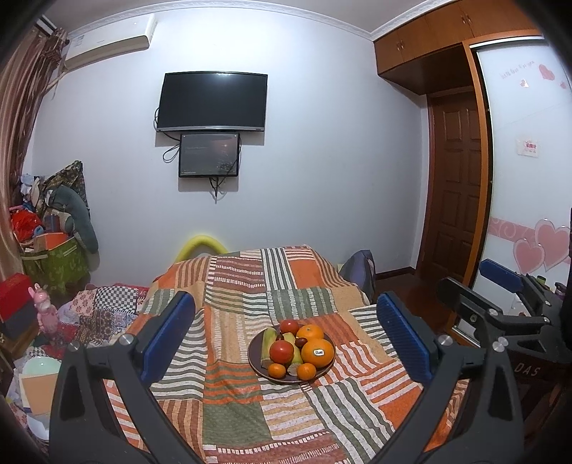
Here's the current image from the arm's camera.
- Assess if the spot at [307, 192] is at a larger distance from the camera than the spot at [242, 75].
A: Yes B: No
- A
- Depth of the spot at [397, 132] from the viewer?
A: 3.2 ft B: 5.8 ft C: 1.8 ft
- B
- From where the camera is, is the spot at [399, 323] the more distant one compared to the spot at [124, 276]?
A: Yes B: No
- B
- What depth does the camera see the spot at [196, 253] at?
A: 2.3 ft B: 4.7 ft
- B
- Let me know the depth of the spot at [264, 137].
A: 4.7 ft B: 8.1 ft
- A
